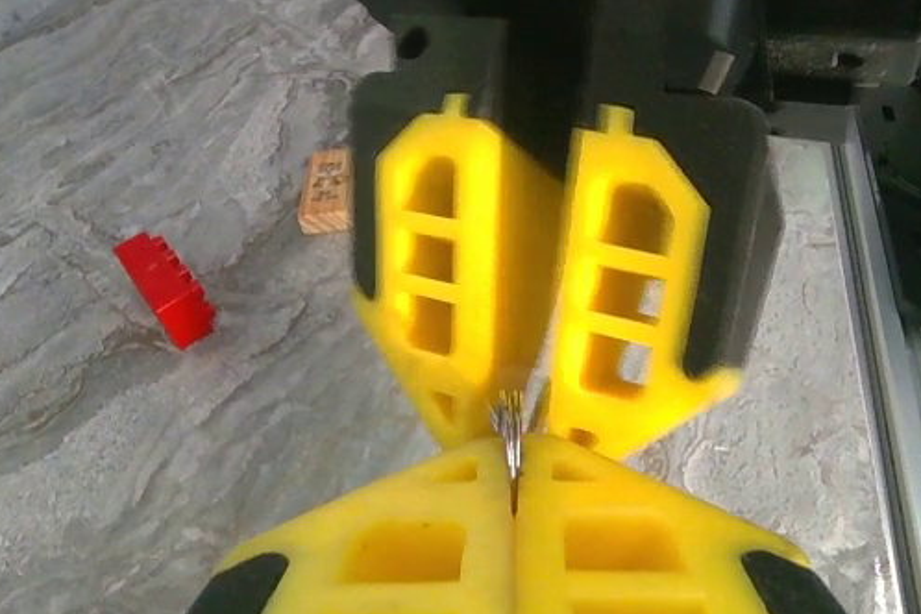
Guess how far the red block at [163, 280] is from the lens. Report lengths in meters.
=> approximately 0.362 m
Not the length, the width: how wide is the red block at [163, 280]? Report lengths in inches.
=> approximately 0.9 in
